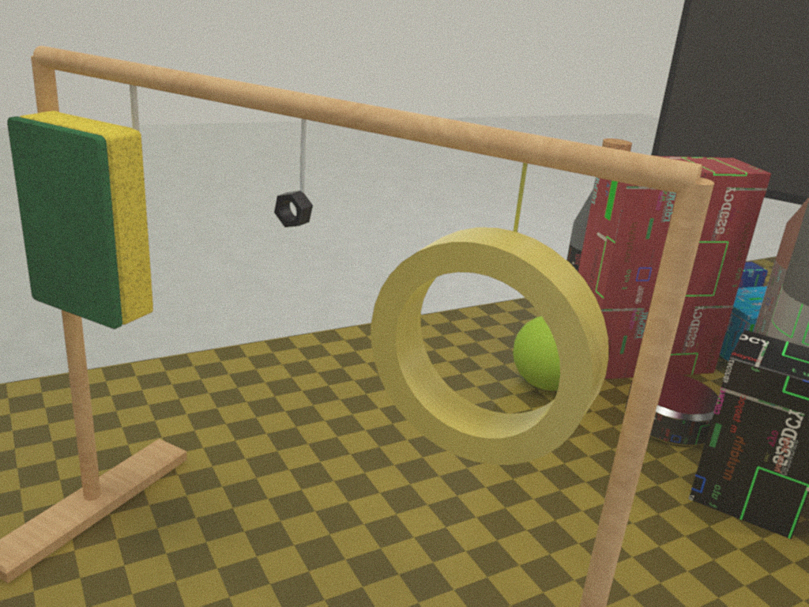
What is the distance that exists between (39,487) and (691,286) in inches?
24.58

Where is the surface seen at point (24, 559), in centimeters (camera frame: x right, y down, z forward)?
(-24.7, 16.6, 48.9)

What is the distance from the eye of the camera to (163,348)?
2.15 meters

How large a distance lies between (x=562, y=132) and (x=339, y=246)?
3158mm

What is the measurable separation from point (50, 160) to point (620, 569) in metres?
0.46

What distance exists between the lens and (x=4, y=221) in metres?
2.98

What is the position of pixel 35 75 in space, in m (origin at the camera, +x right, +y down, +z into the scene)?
(-0.207, -0.128, 0.421)

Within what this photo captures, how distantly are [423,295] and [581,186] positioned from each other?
13.226 ft

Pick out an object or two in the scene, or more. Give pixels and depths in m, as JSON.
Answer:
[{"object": "nut", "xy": [299, 205], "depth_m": 0.357}, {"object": "box", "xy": [637, 254], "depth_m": 0.736}]

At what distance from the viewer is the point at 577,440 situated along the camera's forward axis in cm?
68.5

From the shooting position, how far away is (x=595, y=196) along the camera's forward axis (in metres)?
0.76

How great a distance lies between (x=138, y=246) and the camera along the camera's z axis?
0.42 metres

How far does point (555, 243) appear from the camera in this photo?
10.761 feet

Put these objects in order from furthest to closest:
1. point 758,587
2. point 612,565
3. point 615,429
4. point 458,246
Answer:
point 615,429 → point 758,587 → point 612,565 → point 458,246

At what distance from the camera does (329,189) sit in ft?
12.34

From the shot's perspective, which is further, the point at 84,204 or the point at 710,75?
the point at 710,75

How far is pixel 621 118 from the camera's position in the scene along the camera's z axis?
21.097 feet

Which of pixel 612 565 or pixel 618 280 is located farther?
pixel 618 280
